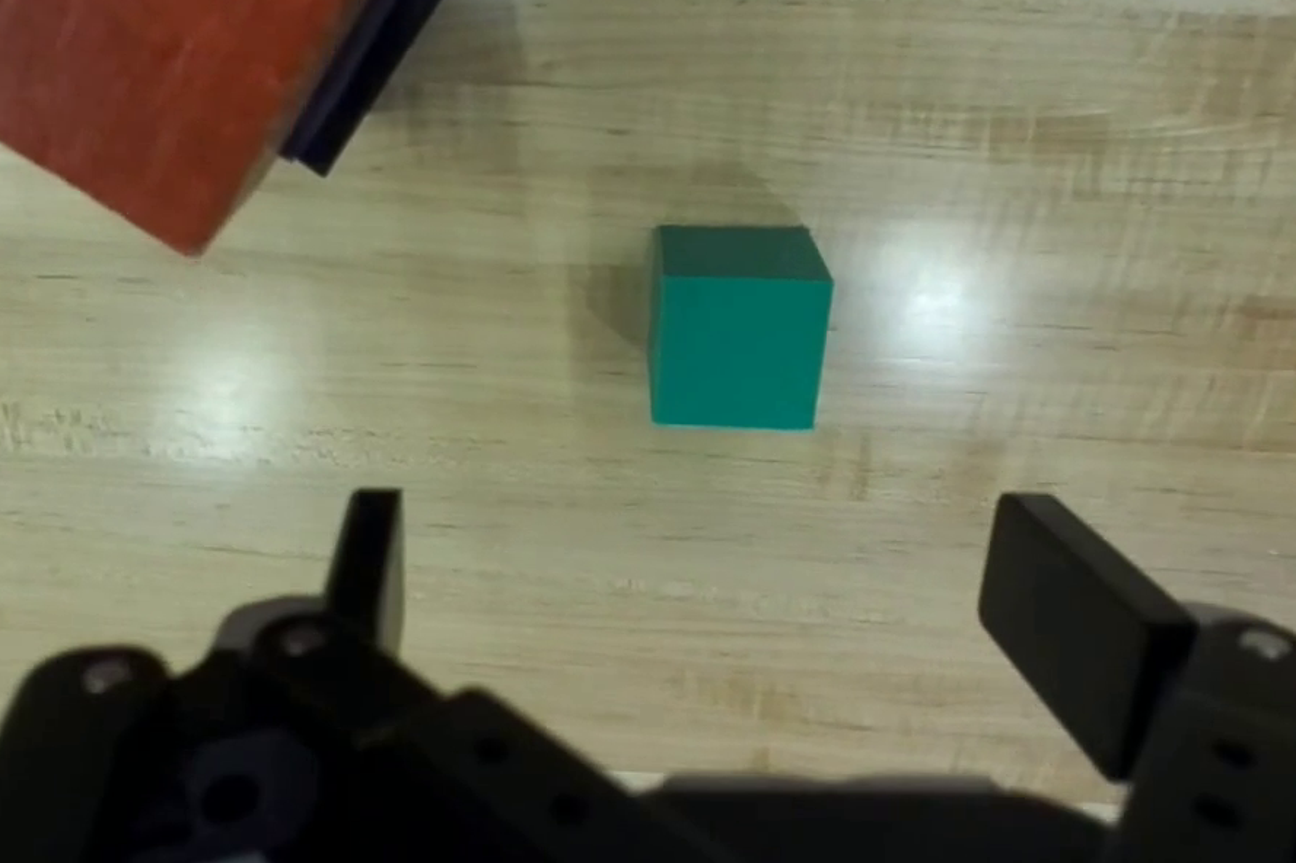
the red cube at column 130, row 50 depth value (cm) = 14.0
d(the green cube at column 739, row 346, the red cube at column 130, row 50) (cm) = 18.7
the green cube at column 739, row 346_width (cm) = 4.6
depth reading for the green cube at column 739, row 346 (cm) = 28.6
